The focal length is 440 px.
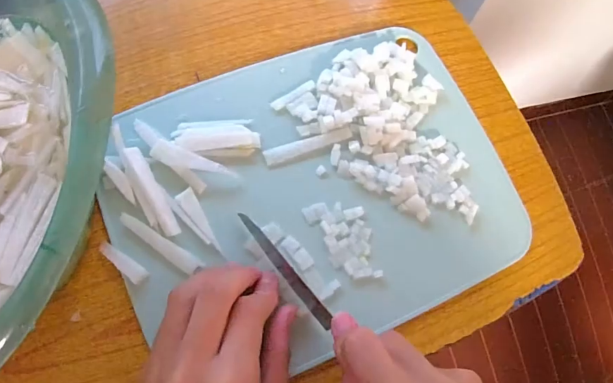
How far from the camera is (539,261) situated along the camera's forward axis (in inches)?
12.09

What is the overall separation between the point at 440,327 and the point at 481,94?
7.88 inches

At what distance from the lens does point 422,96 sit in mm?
330

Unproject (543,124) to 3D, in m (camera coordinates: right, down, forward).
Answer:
(0.819, -0.247, 1.336)

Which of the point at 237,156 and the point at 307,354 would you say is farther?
the point at 237,156

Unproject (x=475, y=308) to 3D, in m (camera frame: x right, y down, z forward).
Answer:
(0.123, 0.082, 0.290)

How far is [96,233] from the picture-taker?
0.879 ft

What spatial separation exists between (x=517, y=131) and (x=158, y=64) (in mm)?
305

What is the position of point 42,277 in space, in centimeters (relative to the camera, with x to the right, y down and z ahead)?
(-11.7, 3.6, 16.4)

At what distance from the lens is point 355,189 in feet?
0.98

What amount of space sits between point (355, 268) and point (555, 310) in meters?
1.12

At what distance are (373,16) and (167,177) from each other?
227mm

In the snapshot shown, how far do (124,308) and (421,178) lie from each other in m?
0.23

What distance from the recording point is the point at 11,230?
0.21 meters

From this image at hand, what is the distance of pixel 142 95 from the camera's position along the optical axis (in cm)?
31.7

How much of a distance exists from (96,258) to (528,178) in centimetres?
33.7

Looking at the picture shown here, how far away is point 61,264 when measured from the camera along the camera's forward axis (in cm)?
17.3

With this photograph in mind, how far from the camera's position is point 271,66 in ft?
1.07

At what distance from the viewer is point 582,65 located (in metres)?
1.16
